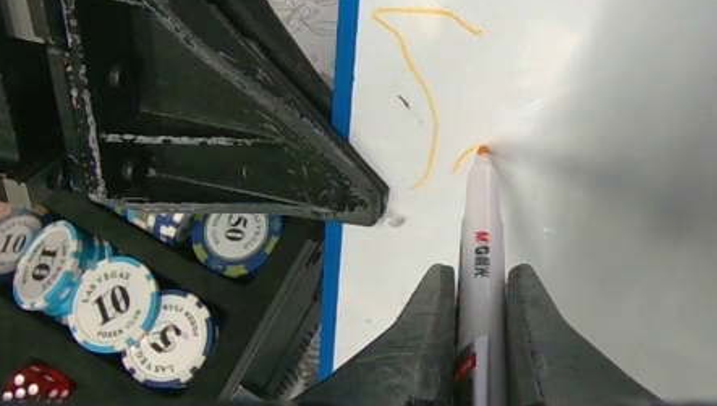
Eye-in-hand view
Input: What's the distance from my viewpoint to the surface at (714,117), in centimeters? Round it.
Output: 16 cm
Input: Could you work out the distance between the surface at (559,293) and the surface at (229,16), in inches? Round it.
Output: 5 in
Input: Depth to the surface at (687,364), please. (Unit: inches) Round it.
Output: 8 in
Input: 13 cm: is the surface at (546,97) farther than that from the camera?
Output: yes
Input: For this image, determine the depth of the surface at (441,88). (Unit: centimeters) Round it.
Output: 19 cm
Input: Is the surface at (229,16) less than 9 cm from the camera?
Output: no
